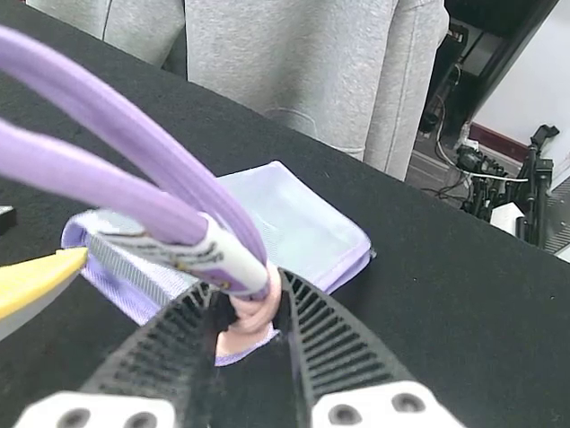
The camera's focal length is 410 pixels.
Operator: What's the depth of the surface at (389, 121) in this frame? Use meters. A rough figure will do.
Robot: 0.61
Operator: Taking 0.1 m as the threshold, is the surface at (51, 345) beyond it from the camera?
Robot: Yes
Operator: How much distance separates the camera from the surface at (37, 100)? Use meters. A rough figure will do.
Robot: 0.38
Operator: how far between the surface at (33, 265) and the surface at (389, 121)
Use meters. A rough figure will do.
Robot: 0.53
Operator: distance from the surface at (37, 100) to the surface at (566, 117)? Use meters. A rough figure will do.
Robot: 1.68
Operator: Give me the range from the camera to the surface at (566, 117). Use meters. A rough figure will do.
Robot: 1.48
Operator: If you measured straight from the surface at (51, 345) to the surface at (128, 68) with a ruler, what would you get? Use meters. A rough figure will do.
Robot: 0.27
